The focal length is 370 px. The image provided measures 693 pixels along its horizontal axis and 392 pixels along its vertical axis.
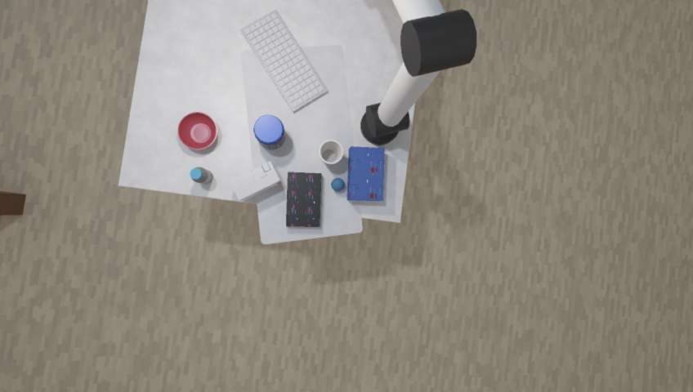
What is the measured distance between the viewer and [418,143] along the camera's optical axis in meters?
2.190

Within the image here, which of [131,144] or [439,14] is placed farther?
[131,144]

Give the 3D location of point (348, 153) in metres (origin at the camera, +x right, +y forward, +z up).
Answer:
(0.007, 1.190, 0.135)

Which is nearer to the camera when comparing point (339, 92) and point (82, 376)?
point (339, 92)

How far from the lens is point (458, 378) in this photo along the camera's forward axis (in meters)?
2.172

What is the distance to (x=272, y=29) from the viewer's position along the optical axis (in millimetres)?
1160

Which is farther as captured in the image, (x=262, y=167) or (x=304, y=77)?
(x=304, y=77)

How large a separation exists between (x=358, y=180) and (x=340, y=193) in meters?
0.086

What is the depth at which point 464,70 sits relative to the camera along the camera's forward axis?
2239mm

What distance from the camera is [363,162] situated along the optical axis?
113.9cm

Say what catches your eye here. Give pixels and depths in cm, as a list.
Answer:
- bowl (197, 131): 113.7 cm
- box (365, 173): 113.9 cm
- bottle (201, 175): 104.1 cm
- keyboard (283, 60): 116.1 cm

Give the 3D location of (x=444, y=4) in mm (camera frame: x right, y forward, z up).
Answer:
(587, 2237, 1151)

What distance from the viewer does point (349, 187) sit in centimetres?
113.6

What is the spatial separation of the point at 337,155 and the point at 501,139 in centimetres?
147.3

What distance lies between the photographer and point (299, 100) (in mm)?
1163

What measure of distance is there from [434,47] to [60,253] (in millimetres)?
2171

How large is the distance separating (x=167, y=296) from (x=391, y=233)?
50.05 inches

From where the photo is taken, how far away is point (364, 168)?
1139mm
